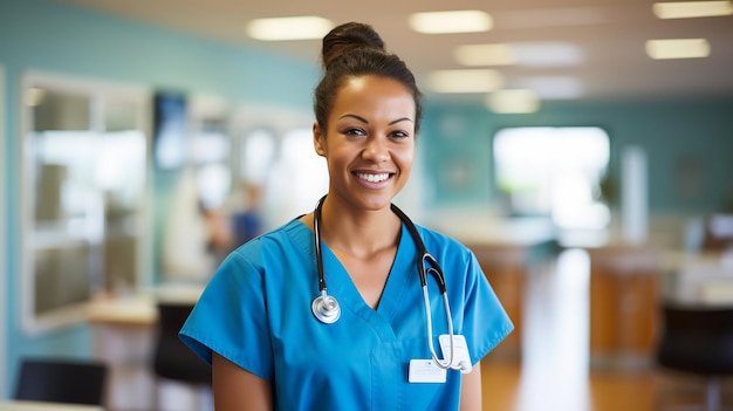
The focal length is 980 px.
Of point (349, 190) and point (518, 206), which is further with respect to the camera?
point (518, 206)

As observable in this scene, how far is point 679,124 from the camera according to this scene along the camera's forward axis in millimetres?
15547

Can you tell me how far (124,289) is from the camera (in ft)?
21.8

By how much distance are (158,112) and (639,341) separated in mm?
4196

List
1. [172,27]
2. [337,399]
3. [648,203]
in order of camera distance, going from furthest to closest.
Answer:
[648,203], [172,27], [337,399]

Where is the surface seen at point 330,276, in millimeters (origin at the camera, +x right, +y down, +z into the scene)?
(-63, 125, 1709)

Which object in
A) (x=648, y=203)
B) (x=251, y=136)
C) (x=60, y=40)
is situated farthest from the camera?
(x=648, y=203)

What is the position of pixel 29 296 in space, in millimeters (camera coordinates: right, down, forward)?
(-1939, 526, 5617)

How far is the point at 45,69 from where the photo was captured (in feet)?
18.9

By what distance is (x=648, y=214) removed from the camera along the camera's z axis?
613 inches

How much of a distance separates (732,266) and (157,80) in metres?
4.57

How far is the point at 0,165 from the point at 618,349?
16.3 feet

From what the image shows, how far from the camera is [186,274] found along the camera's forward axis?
6859 millimetres

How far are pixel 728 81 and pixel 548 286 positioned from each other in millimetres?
3334

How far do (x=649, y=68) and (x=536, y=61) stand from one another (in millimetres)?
1405

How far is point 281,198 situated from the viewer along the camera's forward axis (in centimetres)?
949

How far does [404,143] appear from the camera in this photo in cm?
166

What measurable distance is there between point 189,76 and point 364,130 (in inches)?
243

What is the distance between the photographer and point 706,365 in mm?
5648

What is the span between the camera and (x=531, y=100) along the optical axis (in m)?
14.2

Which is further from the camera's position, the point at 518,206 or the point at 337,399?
the point at 518,206

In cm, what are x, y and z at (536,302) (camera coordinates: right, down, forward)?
(196, 112, 1125)

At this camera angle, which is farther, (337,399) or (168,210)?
(168,210)
